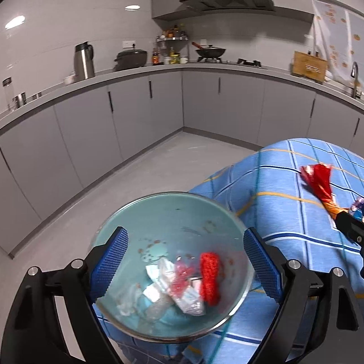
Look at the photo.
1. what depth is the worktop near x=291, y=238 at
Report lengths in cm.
Around 17.6 centimeters.
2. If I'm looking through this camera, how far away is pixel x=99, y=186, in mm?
Around 1230 millimeters.
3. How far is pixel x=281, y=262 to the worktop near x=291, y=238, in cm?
Around 14.1 centimeters.
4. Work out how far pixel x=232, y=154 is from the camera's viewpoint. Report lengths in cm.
Around 150.6 centimeters.
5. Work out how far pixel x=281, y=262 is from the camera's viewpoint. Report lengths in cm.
Around 6.9 centimeters.
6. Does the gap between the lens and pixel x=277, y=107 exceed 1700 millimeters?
No.
